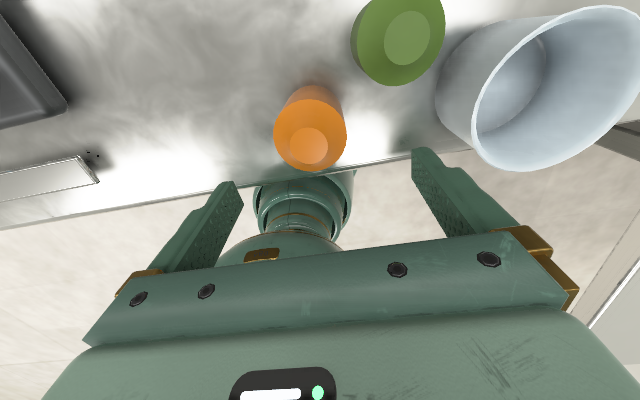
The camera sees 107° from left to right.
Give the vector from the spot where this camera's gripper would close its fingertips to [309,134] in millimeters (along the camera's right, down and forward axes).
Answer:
(-9, -41, 45)

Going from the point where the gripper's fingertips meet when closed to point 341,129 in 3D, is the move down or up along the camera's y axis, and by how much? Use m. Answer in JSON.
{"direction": "up", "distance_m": 0.049}

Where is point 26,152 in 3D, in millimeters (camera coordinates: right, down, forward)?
(-382, -62, 311)

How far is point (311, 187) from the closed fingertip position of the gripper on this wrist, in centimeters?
48.5

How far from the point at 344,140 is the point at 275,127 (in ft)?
0.207

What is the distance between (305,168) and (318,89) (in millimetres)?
82

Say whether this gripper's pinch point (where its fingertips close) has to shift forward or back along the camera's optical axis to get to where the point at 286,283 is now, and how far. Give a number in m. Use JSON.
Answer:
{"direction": "back", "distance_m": 0.091}

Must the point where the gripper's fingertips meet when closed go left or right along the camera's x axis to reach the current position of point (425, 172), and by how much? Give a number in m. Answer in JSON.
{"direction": "right", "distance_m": 0.052}

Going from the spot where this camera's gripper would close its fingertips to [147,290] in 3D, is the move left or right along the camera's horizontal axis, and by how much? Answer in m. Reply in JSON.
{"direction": "left", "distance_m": 0.051}

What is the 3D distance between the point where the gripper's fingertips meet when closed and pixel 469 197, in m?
0.084

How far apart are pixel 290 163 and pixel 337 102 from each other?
0.263ft

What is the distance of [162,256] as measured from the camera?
102 millimetres

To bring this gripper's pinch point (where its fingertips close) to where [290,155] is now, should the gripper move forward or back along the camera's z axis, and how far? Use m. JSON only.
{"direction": "forward", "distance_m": 0.064}

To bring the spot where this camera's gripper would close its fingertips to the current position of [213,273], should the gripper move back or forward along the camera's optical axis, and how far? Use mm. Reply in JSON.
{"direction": "back", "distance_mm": 83}

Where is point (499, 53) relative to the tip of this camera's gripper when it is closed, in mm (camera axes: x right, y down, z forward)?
(131, -94, 23)

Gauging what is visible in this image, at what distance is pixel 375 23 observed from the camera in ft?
0.563

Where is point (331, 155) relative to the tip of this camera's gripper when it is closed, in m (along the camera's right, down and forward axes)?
(0.010, -0.028, 0.068)

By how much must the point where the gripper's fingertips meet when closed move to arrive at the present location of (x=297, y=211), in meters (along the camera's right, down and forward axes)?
(-0.057, 0.042, 0.446)

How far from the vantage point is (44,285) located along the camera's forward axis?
1.890m

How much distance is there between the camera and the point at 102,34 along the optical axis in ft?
0.777
